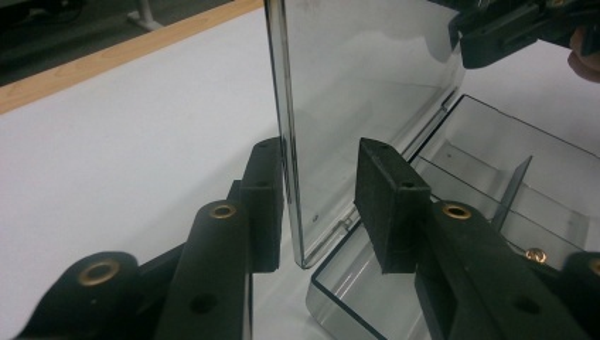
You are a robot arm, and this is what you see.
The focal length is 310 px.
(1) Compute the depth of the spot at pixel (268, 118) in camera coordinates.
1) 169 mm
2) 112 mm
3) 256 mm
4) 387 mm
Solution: 3) 256 mm
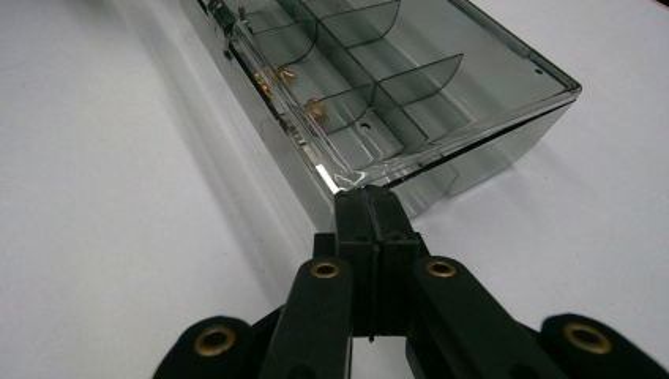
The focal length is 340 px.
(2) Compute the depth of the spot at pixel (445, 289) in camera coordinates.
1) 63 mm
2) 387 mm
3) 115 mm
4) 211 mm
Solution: 1) 63 mm
